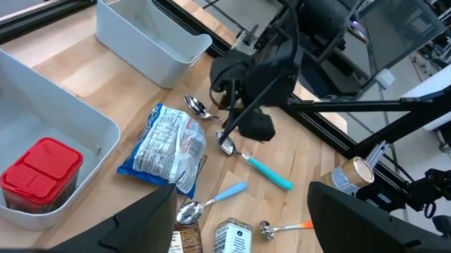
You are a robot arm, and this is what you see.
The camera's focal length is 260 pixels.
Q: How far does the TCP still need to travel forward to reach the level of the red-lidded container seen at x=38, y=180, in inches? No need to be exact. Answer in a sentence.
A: The along-axis distance from the fingertips to the red-lidded container seen at x=38, y=180 works out to 5 in.
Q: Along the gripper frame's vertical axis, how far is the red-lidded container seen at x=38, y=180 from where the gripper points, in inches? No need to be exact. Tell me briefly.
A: Go 2 in down.
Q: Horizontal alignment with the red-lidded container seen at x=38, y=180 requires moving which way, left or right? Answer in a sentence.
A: The red-lidded container seen at x=38, y=180 is positioned to the gripper's left.
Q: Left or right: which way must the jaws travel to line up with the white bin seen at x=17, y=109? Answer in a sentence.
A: To reach the white bin seen at x=17, y=109, the hand has to go left.
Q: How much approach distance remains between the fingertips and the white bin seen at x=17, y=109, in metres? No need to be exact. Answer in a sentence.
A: To be level with the white bin seen at x=17, y=109, the gripper must still advance 0.24 m.
